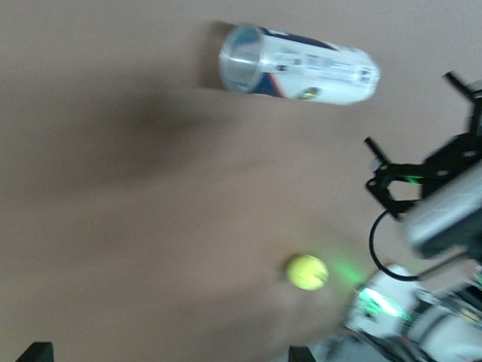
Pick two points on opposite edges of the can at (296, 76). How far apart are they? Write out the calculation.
Physical span ≈ 6.9 cm
Endpoints: (292, 98), (305, 38)
Span in pixels = √((305 − 292)² + (98 − 38)²) = 61 px
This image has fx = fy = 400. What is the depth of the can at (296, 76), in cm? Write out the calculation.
Distance = focal length × physical span ÷ span in pixels = 400 × 6.9 ÷ 61 = 45.2 cm
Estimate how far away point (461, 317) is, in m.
0.917
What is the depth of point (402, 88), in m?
0.678
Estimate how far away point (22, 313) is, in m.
0.539
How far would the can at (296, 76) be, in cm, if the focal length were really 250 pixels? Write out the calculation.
Distance = focal length × physical span ÷ span in pixels = 250 × 6.9 ÷ 61 = 28.3 cm
